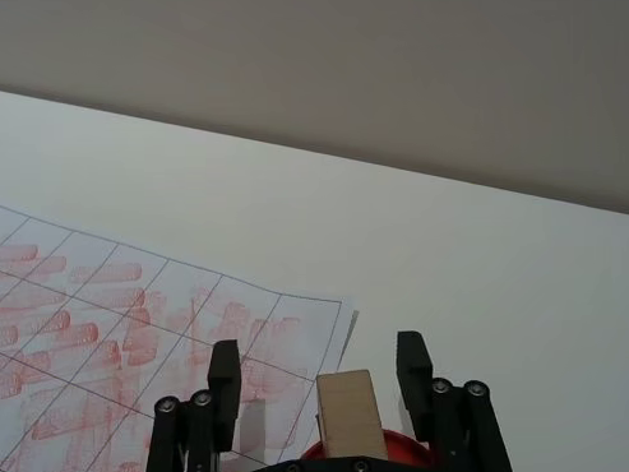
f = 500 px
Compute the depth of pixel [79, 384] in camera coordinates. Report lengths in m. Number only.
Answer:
0.228
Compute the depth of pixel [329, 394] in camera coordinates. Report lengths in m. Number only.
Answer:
0.155
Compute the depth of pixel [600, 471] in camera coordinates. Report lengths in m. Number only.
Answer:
0.200
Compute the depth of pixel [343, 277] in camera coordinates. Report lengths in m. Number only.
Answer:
0.264
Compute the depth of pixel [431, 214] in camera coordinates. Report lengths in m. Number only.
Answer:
0.290
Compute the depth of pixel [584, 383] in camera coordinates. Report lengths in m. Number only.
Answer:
0.224
